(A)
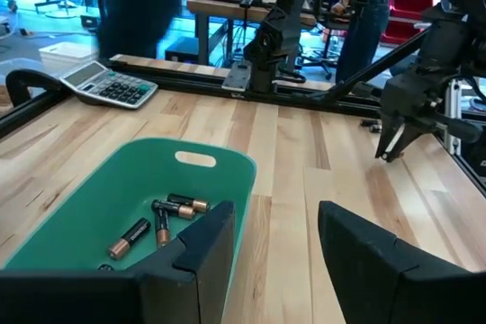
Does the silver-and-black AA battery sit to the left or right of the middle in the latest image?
left
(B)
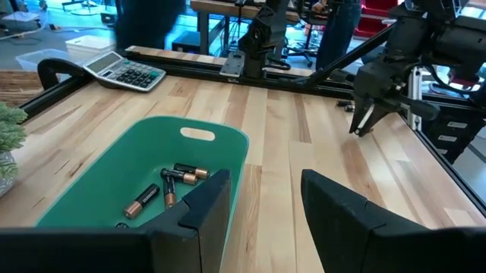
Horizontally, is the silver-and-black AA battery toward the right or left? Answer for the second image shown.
left
